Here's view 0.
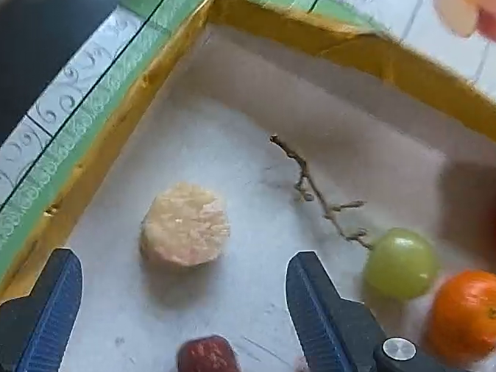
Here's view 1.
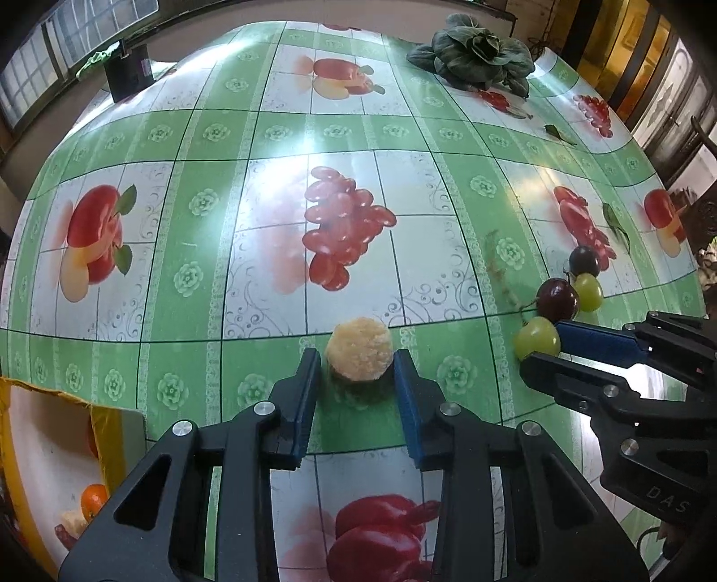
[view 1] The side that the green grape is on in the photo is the right.
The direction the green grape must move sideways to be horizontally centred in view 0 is left.
